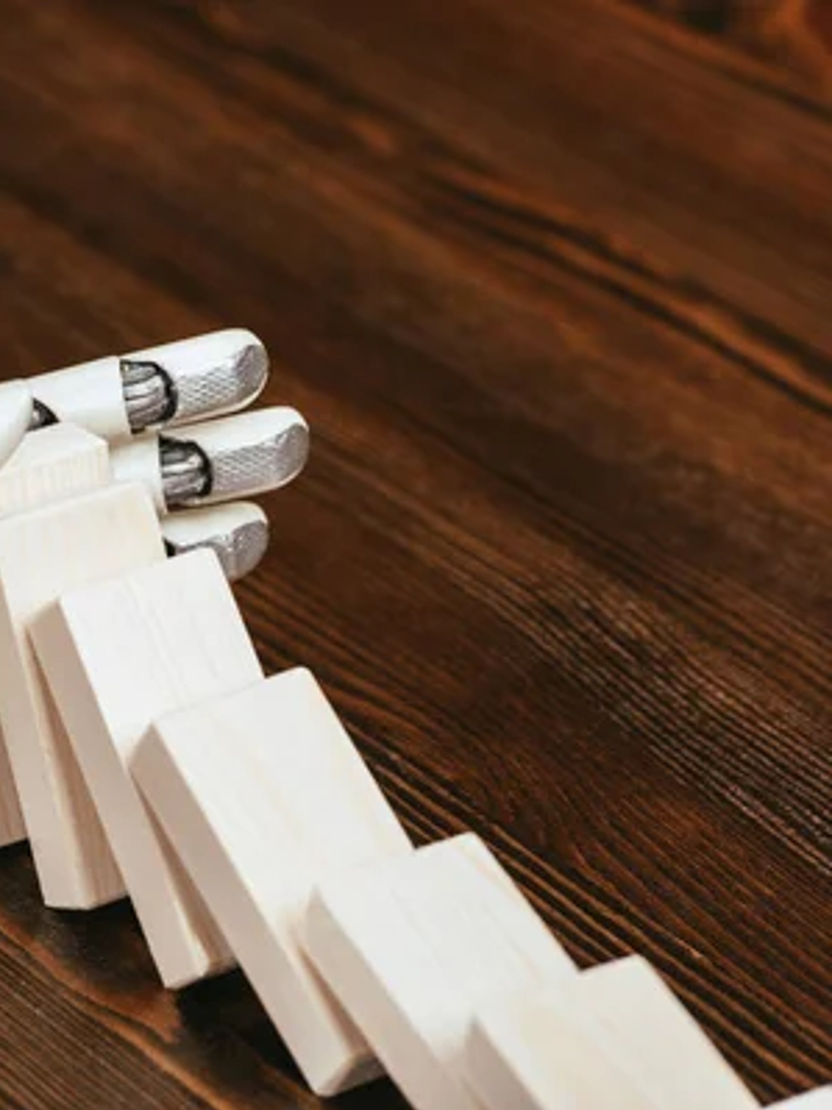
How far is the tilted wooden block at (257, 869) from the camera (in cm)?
78.7
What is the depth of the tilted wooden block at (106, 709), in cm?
80.3
